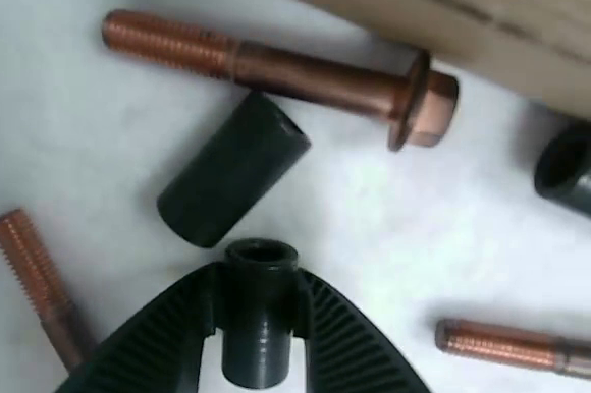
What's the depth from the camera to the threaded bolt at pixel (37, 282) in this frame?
0.115 metres
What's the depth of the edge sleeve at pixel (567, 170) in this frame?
0.095 metres
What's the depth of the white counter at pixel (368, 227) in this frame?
0.110 metres
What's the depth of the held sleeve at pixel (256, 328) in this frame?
0.115 metres
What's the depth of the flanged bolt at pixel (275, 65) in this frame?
0.093 metres
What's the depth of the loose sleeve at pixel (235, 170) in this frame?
0.099 metres
